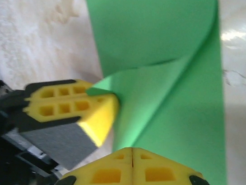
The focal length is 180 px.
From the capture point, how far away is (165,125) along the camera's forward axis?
0.392 ft

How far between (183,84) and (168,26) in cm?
3.4

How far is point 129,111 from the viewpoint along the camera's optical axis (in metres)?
0.13

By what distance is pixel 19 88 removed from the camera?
44.4 centimetres

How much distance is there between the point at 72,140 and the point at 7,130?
0.04 metres

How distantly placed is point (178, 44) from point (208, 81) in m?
0.03

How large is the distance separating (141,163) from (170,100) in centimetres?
5.0

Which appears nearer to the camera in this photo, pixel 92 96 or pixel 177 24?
pixel 177 24

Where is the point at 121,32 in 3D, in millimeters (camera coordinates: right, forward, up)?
(-1, 126, 42)

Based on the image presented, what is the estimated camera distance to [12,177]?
0.11 m

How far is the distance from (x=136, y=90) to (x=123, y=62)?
2.4cm

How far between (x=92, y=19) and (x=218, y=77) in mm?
109

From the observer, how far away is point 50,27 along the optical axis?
8.30 inches

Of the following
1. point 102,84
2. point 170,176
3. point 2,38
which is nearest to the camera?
point 170,176

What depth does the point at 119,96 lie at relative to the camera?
0.14m

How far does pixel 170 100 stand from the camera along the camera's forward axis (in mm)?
110

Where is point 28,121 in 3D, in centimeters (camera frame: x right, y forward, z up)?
(-6.1, 11.6, -1.9)

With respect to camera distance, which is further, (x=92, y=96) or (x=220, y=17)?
(x=92, y=96)

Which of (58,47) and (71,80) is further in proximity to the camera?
(58,47)

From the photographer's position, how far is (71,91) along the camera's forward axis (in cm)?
14.3

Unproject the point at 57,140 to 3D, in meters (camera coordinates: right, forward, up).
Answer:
(-0.043, 0.121, -0.032)

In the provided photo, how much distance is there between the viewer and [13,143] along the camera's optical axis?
0.12 meters

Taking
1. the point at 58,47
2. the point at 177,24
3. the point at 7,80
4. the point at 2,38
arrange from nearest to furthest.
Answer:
the point at 177,24 < the point at 58,47 < the point at 2,38 < the point at 7,80
